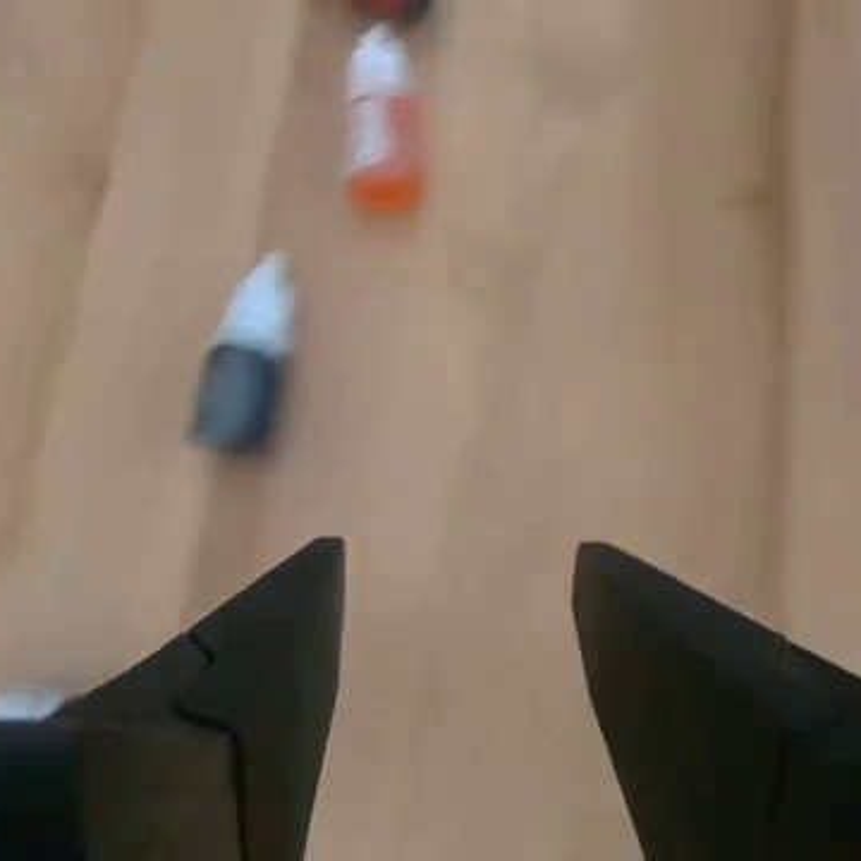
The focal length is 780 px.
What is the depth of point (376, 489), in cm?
19.0
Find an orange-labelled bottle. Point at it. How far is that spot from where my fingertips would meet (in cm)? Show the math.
Where the fingertips would meet: pixel (478, 565), depth ≈ 10.9 cm
Orange-labelled bottle: pixel (386, 147), depth ≈ 19.2 cm
Forward = object depth − fingertip depth = 19.2 − 10.9 = 8.3 cm
Right of the fingertips ≈ -1.5 cm
Down from the fingertips ≈ -8.9 cm
Total distance = √(forward² + right² + down²) = √(8.3² + (-1.5)² + (-8.9)²) = 12.3 cm
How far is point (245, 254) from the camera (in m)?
0.207
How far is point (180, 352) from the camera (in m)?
0.201
